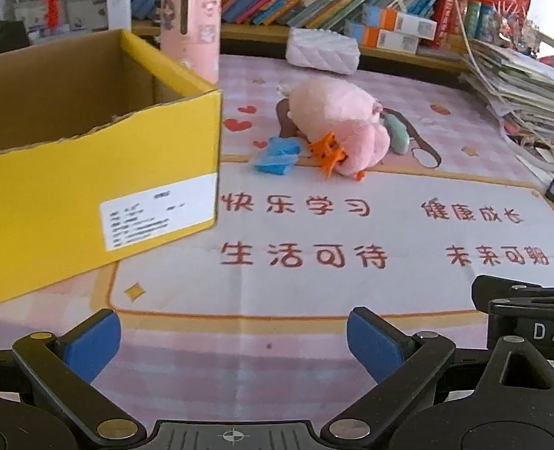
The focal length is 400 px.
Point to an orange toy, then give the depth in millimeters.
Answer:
(328,155), 377 millimeters

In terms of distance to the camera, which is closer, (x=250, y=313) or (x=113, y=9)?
(x=250, y=313)

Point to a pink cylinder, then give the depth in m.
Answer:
[191,26], 0.461 m

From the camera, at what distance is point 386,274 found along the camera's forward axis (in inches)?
11.99

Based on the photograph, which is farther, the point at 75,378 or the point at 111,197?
the point at 111,197

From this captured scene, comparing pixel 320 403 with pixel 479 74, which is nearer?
pixel 320 403

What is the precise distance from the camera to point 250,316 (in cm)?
25.9

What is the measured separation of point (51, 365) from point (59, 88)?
1.221ft

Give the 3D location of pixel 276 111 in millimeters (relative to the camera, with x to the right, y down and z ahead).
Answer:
(1, -148, 501)

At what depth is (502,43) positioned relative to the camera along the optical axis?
0.687m

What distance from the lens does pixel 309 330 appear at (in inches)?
10.05

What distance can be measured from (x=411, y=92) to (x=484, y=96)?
0.463ft

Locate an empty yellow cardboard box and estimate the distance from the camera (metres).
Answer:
(42, 191), 0.203 metres

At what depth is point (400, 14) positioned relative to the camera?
2.169ft

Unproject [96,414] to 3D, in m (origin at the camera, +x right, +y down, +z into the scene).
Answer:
(-0.032, 0.035, 0.061)

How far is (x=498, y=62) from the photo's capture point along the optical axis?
54.4cm

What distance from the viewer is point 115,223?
252 millimetres

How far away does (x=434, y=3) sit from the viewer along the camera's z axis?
69.5 cm

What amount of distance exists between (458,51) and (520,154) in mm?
370

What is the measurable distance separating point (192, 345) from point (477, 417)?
0.658ft

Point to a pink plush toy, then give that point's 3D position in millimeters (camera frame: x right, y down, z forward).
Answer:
[339, 125], at (63, -97, 377)
